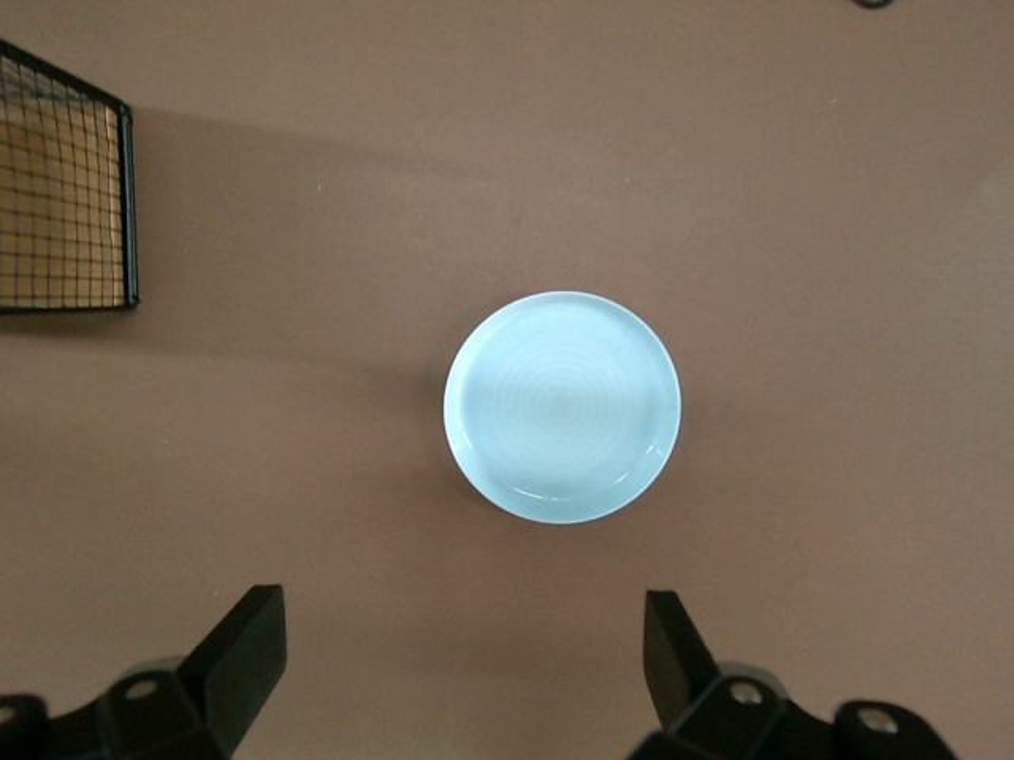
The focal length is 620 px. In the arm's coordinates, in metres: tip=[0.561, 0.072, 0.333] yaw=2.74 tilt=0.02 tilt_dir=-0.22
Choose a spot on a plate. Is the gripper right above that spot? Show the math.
Plate: at (561, 395)
Going straight down, the gripper lands at: (503, 406)
Error right in the image ~ 0.047 m
Error up in the image ~ 0.009 m
Image right, in the arm's axes = (cos(yaw), sin(yaw)) = (cos(2.74), sin(2.74)) = (-0.920, 0.391)
Image up, in the arm's axes = (-sin(yaw), cos(yaw)) = (-0.391, -0.920)
Move = error right * image right + error up * image up = 0.047 * (-0.920, 0.391) + 0.009 * (-0.391, -0.920) = (-0.047, 0.010) m
Goal = tip + move = (0.561, 0.072) + (-0.047, 0.010) = (0.514, 0.082) m
Length of the move = sqrt((-0.047)**2 + 0.010**2) = 0.048 m
Lined up (within 0.02 m)? 0.048 >= 0.02, so no
